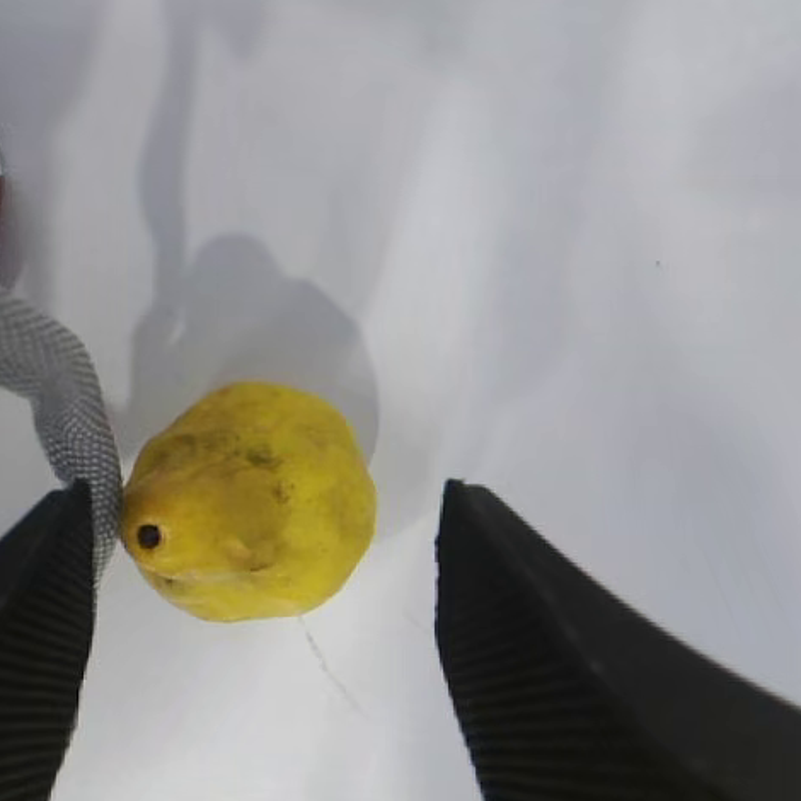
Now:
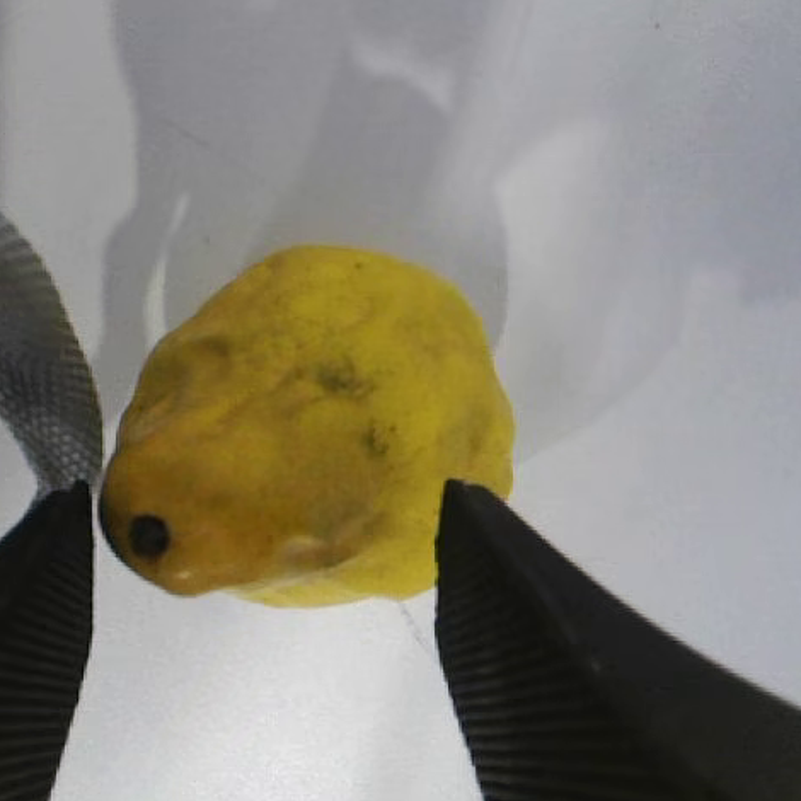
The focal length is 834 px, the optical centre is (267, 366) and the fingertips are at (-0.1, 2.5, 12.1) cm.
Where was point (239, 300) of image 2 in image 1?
[200, 413]
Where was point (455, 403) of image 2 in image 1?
[332, 474]
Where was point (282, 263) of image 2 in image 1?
[227, 392]
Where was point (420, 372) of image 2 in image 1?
[309, 455]
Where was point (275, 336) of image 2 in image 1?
[222, 433]
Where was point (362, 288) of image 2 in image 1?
[275, 407]
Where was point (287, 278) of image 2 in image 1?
[230, 401]
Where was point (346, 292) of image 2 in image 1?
[266, 409]
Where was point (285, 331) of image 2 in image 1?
[228, 430]
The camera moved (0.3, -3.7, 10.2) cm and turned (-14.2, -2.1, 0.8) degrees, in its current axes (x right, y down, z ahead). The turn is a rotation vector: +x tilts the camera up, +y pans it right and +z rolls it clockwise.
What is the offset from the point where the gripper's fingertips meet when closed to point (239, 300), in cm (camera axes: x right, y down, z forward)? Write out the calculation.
Same point in image 1: (200, 413)
Lens distortion: small
With the camera's turn undone = (200, 413) rotated by (14.2, 2.1, -0.8) degrees = (229, 205)
Disparity in y = 205 - 300 = -95 px
Pixels from centre = 205 - 366 = -161 px
Depth = (focal length × move down - pixels from centre × move ahead) / disparity = (834 × (-3.7) - (-161) × 10.2) / (-95) = (-3085.8 - (-1642.2)) / (-95) = -1443.6 / (-95) = 15.2 cm
Right of the camera = (x - centre x) × depth / focal length = (239 - 267) × 15.2 / 834 = -0.5 cm
Down from the camera = (y - centre y) × depth / focal length = (300 - 366) × 15.2 / 834 = -1.2 cm
From the fingertips = (right, down, depth) - fingertips = (-0.5, -1.2, 15.2) - (-0.1, 2.5, 12.1) = (-0.4, -3.7, 3.1) cm
Between the fingers? no
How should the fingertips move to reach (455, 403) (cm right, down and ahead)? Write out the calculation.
Same point in image 1: (332, 474)
Lens distortion: small
With the camera's turn undone = (332, 474) rotated by (14.2, 2.1, -0.8) degrees = (363, 265)
Disparity in y = 265 - 403 = -138 px
Pixels from centre = 265 - 366 = -101 px
Depth = (focal length × move down - pixels from centre × move ahead) / disparity = (834 × (-3.7) - (-101) × 10.2) / (-138) = (-3085.8 - (-1030.2)) / (-138) = -2055.6 / (-138) = 14.9 cm
Right of the camera = (x - centre x) × depth / focal length = (455 - 267) × 14.9 / 834 = 3.4 cm
Down from the camera = (y - centre y) × depth / focal length = (403 - 366) × 14.9 / 834 = 0.7 cm
From the fingertips = (right, down, depth) - fingertips = (3.4, 0.7, 14.9) - (-0.1, 2.5, 12.1) = (3.5, -1.8, 2.8) cm
Between the fingers? no
